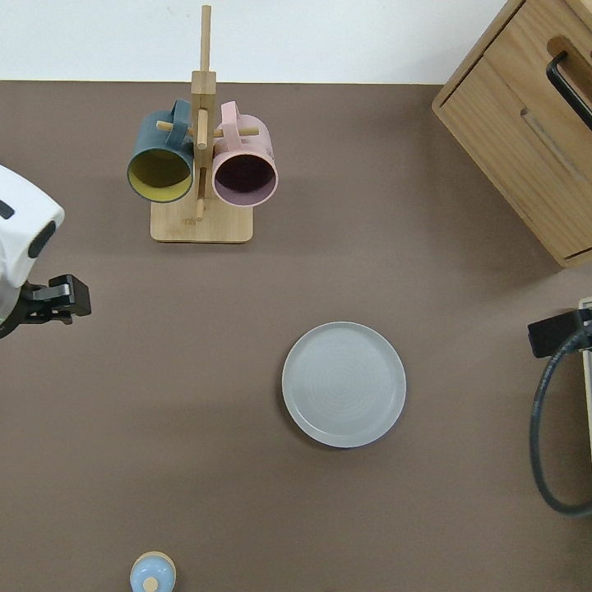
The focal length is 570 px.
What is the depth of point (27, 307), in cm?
46.2
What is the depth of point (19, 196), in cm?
40.3
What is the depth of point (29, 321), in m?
0.502
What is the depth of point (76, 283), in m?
0.508
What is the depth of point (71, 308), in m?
0.507
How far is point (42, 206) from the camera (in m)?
0.405
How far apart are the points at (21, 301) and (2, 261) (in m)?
0.078
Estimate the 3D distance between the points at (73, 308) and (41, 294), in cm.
3.3
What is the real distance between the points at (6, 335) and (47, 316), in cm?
6.3
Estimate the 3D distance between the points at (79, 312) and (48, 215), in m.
0.143
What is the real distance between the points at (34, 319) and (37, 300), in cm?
2.5
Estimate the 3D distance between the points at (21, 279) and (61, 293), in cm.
8.3
